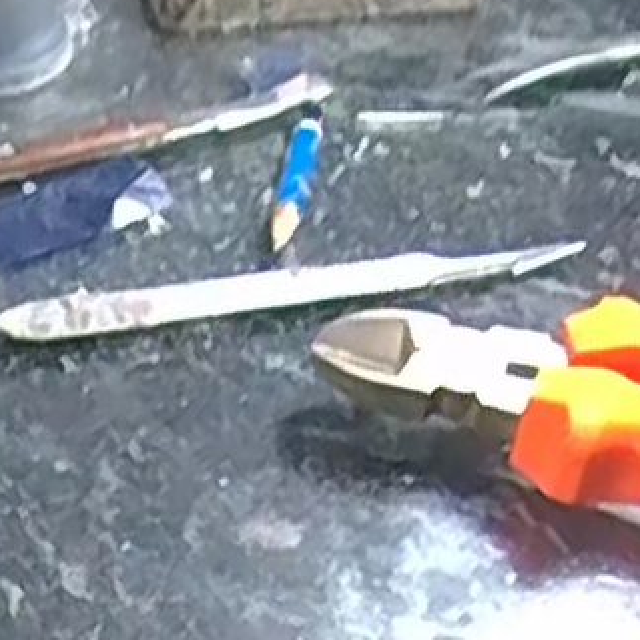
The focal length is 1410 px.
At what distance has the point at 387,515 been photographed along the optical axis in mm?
281

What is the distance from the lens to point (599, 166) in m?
0.379

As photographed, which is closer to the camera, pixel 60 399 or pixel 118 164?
pixel 60 399

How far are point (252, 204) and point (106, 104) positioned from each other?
56 mm

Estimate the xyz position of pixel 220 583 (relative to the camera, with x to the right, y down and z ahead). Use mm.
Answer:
(-19, 50, 266)

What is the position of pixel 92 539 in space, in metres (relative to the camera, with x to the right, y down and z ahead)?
(-0.044, 0.043, 0.273)

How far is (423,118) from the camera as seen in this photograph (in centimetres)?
38.7

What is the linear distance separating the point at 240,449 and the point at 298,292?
49 mm

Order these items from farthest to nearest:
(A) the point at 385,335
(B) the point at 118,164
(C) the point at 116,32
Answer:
(C) the point at 116,32
(B) the point at 118,164
(A) the point at 385,335

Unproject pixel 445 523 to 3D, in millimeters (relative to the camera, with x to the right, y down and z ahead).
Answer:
(25, 40, 280)

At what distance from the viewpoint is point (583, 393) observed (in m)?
0.274

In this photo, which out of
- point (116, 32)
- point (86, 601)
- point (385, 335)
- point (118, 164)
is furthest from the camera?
point (116, 32)

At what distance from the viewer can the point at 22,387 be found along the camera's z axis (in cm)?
30.1

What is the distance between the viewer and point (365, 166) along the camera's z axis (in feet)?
1.212

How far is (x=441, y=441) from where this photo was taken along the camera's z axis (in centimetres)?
29.9

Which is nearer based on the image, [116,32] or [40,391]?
[40,391]

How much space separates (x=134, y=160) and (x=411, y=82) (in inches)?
3.63

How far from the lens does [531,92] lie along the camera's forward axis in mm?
400

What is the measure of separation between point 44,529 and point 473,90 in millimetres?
193

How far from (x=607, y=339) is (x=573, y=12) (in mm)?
176

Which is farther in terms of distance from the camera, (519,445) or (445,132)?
(445,132)

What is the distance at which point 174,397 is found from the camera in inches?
11.90
